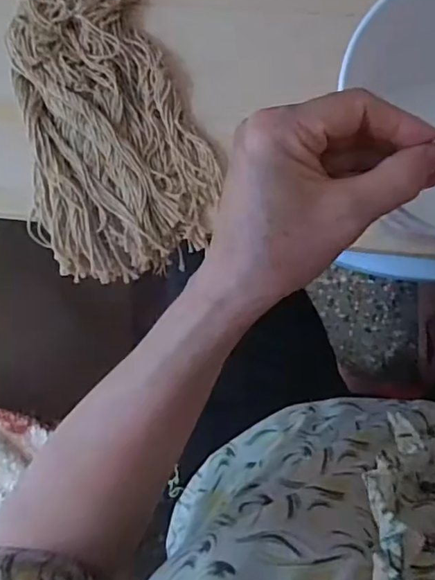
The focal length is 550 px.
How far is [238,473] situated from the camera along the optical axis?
47.8cm

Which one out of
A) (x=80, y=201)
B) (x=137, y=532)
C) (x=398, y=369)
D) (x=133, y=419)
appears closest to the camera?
(x=133, y=419)

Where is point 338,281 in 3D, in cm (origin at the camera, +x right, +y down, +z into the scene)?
(24.3, -1.8, 108.6)

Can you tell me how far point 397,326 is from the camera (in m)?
1.068

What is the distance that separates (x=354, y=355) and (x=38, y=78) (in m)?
0.807

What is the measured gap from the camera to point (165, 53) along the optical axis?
18.17 inches

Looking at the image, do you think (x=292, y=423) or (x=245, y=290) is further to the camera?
(x=292, y=423)

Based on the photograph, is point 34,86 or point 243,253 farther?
point 34,86

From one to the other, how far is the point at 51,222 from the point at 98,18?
0.175 metres

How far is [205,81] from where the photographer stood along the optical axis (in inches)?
18.31

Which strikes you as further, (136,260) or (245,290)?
(136,260)

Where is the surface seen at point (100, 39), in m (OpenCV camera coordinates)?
(-0.097, -0.209, 0.455)

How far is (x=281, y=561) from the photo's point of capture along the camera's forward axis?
0.245 metres

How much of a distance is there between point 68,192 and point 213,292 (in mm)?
240

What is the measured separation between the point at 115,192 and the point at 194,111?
9.7 cm

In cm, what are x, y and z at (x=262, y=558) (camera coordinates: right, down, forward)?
(2.0, 11.9, 24.6)

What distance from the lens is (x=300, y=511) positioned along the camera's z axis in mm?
287

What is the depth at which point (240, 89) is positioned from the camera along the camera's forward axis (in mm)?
464

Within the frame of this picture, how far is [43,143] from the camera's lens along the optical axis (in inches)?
18.12

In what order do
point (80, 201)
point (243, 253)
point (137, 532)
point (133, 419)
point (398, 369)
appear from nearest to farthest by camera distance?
point (243, 253), point (133, 419), point (137, 532), point (80, 201), point (398, 369)

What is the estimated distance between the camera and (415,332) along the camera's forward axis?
106.4 centimetres

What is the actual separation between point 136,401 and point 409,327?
882 millimetres

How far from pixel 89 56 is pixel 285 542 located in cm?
39.5
